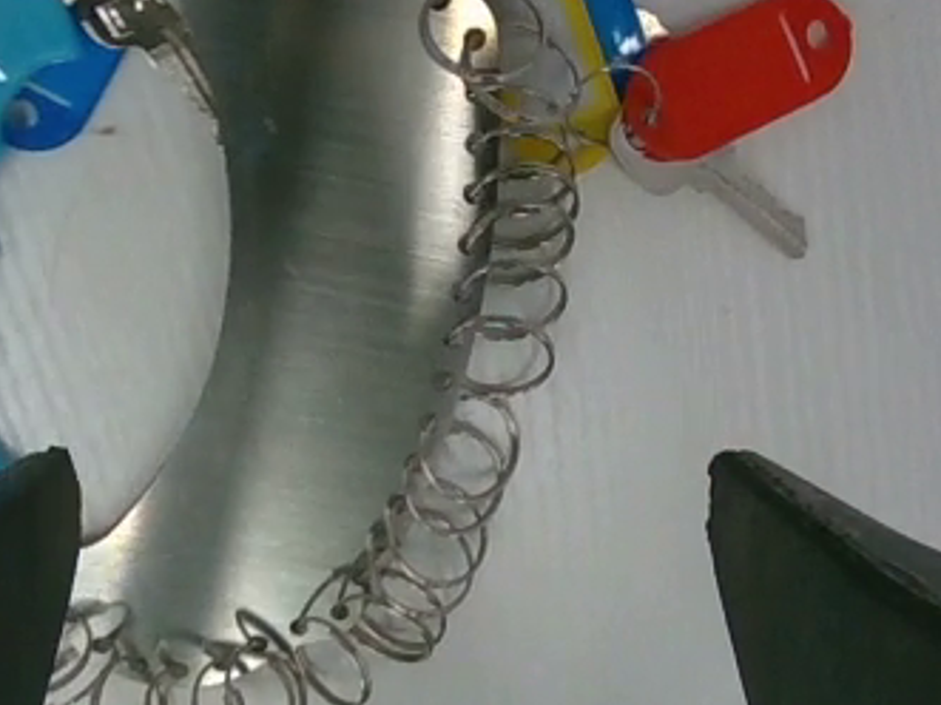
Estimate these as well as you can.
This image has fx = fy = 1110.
Which side should I shove the red tag located at (763,61) from, right or left, so it slides out of the frame across the more distant side edge?
[A] left
[B] right
[B] right

Which side of the gripper, left or right, faces away from the red tag located at (763,61) in the camera image?
[A] right
[B] left
[B] left

